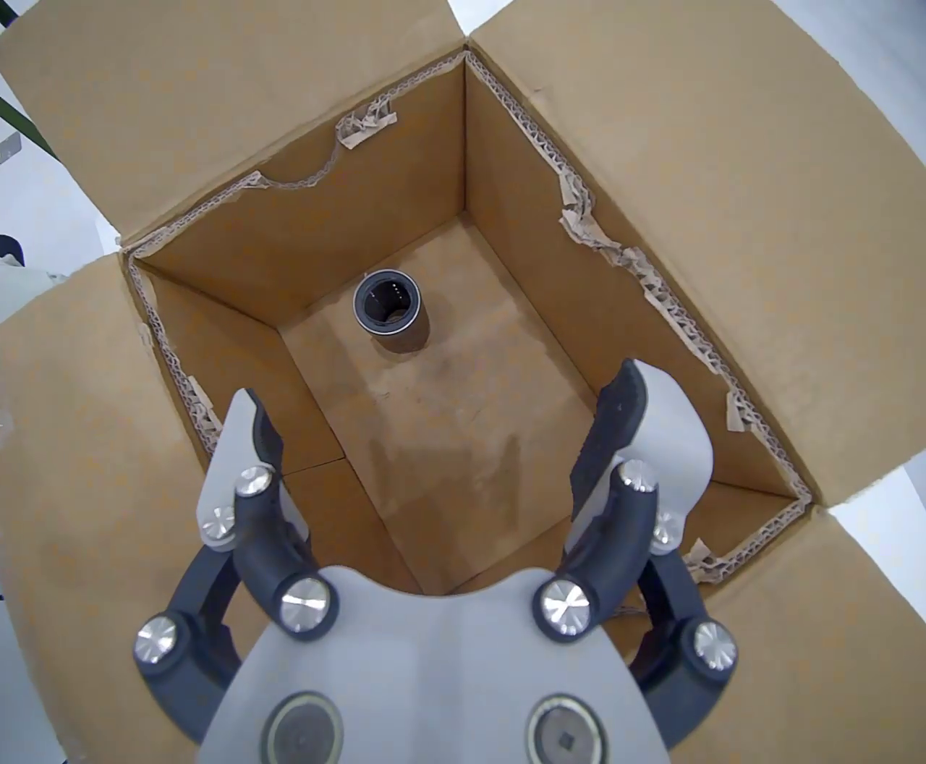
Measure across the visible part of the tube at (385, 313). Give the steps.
Real span: about 4.9 cm
Edges: (358, 321), (422, 303)
Span in pixels = sqrt((422 - 358)^2 + (321 - 303)^2) = 66 px
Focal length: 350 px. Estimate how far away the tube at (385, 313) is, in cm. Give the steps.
Distance from the camera = focal length * real span / span in pixels = 350 * 4.9 / 66 = 26.0 cm
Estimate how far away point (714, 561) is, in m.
0.144
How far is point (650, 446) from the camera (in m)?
0.081
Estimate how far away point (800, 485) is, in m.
0.142
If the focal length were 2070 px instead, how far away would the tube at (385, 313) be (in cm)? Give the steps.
Distance from the camera = focal length * real span / span in pixels = 2070 * 4.9 / 66 = 153.7 cm
